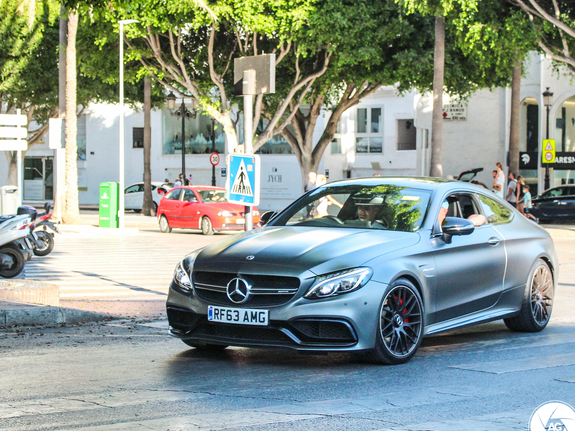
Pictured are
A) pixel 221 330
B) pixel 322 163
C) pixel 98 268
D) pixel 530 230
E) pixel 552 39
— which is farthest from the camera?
pixel 322 163

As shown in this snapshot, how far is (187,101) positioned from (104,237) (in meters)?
30.3

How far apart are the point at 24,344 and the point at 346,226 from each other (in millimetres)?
3170

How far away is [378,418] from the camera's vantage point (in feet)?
17.3

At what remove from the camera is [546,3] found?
2603 cm

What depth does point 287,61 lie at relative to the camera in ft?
107

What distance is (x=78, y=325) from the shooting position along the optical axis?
9.74 meters

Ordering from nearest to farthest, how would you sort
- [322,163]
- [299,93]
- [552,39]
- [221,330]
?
[221,330] < [552,39] < [299,93] < [322,163]

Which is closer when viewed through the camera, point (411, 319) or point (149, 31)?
point (411, 319)

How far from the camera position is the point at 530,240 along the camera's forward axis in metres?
9.02

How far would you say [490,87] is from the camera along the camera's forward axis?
33869mm

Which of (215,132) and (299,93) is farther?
(215,132)

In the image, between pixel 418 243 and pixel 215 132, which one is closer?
pixel 418 243

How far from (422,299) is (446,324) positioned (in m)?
0.57

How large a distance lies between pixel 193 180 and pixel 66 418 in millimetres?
50924

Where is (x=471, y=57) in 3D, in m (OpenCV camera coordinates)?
(6.21, -5.32, 30.03)

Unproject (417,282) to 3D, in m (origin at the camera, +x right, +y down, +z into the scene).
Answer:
(1.06, 0.54, 7.30)

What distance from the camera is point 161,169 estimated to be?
56240 millimetres

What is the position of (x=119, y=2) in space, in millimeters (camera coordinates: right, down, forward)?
(-2383, -3016, 12758)

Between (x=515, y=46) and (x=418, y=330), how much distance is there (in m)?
19.4

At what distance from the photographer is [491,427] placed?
508cm

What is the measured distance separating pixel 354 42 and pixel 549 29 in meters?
6.39

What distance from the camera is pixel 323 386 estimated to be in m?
6.25
